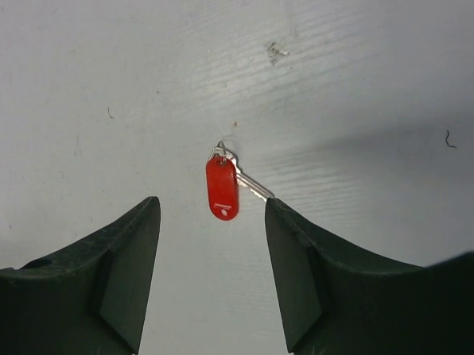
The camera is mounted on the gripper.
Q1. What advance is still needed to bring the fingertips level with the red-tagged key? [cm]
A1. 5.3

Q2. how much to nudge the hand left or right for the red-tagged key
[cm] Count right as positive.
A2. +0.5

